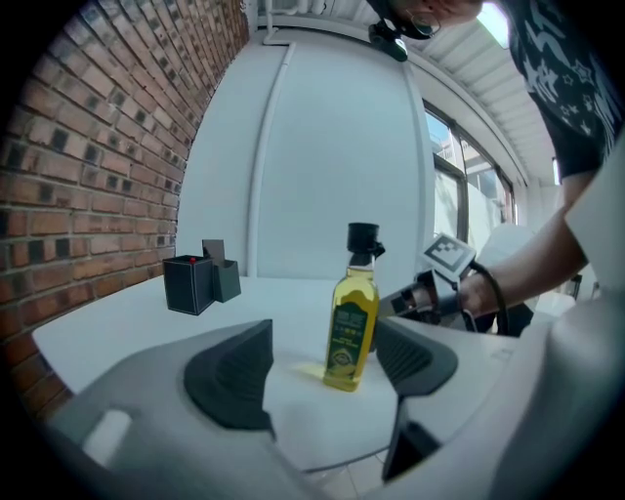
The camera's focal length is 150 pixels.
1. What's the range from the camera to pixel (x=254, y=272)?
59.3 centimetres
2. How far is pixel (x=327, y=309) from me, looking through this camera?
38.6 centimetres
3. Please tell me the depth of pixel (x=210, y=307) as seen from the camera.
29.8 centimetres
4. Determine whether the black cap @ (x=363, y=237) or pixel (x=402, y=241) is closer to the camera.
The black cap @ (x=363, y=237)
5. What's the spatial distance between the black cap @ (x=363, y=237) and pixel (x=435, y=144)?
176.6 centimetres
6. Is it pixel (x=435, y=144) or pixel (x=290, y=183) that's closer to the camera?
Pixel (x=290, y=183)
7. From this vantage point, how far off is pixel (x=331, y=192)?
64.0 centimetres
